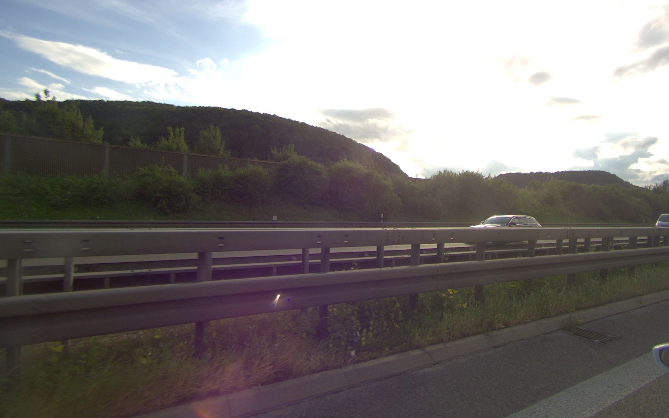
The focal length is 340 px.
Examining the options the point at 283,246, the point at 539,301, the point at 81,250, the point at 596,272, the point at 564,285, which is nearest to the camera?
the point at 81,250

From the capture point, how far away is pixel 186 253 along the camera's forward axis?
3.12 metres

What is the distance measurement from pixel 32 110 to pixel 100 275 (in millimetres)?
28410

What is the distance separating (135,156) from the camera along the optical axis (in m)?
24.6

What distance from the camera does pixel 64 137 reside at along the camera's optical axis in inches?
903

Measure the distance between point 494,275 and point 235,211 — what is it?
21656mm

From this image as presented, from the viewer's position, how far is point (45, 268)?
3798mm

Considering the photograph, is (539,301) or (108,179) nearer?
(539,301)

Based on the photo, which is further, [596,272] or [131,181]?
[131,181]

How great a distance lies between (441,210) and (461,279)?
2978cm

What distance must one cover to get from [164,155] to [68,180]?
621cm

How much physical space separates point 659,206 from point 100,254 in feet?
309

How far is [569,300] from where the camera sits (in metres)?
5.36

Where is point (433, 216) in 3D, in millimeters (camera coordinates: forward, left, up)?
(33789, -9556, -488)

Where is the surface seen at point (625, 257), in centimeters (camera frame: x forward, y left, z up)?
(691, -582, -89)

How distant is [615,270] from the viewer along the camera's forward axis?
766 centimetres

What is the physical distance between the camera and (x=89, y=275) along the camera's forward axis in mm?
3631

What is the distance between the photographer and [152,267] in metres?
4.23

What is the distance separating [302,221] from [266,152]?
14.0 metres

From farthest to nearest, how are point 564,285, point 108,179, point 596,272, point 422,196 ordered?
1. point 422,196
2. point 108,179
3. point 596,272
4. point 564,285

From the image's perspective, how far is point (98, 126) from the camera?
26.3m

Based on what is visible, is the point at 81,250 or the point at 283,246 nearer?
the point at 81,250

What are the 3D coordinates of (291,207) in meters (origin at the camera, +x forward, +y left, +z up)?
(27.16, 3.61, 0.29)
